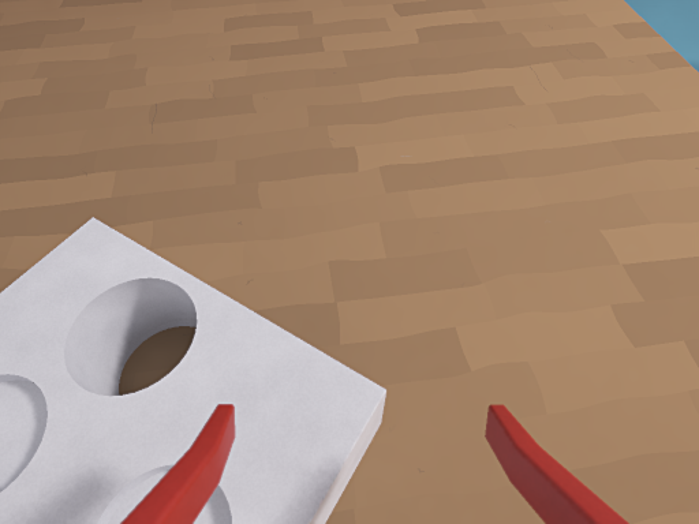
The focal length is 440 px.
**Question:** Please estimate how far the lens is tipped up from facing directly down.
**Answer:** 34°

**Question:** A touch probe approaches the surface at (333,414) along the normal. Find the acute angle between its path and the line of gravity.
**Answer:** 0°

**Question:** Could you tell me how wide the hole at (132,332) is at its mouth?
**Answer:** 5.2 cm

